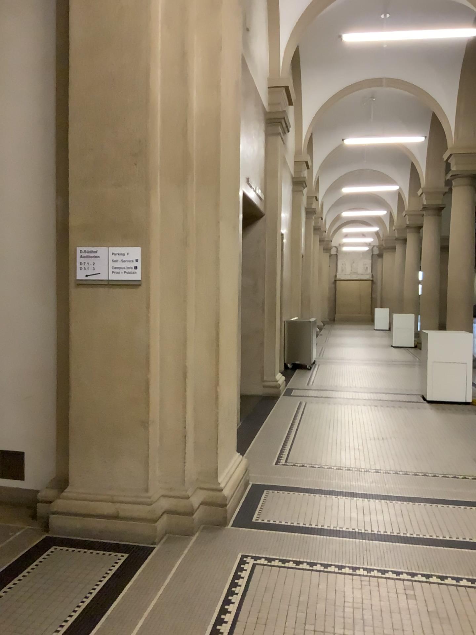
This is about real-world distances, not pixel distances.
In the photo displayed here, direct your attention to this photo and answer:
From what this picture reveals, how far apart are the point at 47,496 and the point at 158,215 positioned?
200 centimetres

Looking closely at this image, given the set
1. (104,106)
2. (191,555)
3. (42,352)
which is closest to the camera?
(191,555)

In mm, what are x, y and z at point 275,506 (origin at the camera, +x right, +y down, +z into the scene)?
(258, 1355, 3770)

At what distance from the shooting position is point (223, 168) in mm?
3518

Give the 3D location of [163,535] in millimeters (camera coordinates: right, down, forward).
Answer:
(-465, 1359, 3270)

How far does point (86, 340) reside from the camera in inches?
132

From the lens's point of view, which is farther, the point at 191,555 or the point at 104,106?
the point at 104,106

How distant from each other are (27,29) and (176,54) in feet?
3.78

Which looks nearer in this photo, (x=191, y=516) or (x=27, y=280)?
(x=191, y=516)

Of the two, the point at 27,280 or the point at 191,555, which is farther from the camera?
the point at 27,280

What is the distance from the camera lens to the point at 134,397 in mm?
3330

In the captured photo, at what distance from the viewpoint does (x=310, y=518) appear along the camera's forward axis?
3.58 metres

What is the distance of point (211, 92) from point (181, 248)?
1062 millimetres

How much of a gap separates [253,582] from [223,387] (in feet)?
4.07

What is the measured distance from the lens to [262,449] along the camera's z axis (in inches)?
194

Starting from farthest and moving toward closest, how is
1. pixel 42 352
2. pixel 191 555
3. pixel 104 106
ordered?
pixel 42 352 → pixel 104 106 → pixel 191 555

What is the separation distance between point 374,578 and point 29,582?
183 centimetres

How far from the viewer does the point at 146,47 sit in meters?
3.26

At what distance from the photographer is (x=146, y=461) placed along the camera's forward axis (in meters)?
3.34

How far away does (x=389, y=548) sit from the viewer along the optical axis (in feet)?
10.4

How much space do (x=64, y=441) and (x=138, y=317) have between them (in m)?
1.07

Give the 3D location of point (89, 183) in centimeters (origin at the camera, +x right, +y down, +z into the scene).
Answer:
(-94, -83, 332)

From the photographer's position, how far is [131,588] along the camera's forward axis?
2.72m
